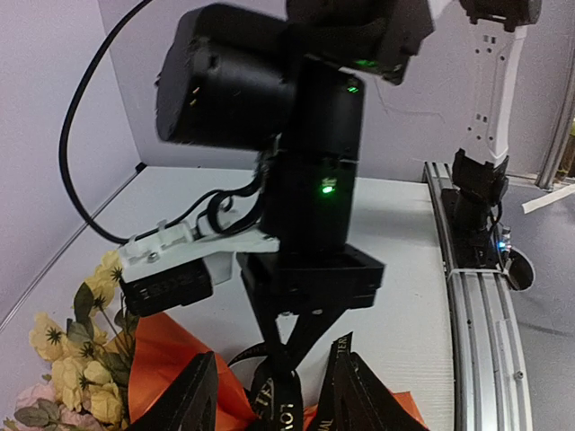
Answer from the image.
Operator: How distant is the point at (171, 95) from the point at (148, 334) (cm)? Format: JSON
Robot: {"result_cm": 25.7}
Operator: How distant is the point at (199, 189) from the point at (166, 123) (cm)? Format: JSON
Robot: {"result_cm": 54.8}
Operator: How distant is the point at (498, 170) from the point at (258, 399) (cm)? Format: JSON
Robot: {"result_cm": 40.3}
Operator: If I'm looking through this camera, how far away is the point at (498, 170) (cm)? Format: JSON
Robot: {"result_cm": 34.7}
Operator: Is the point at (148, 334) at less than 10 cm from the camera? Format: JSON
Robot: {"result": false}
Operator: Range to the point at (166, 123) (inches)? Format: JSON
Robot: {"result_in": 4.9}
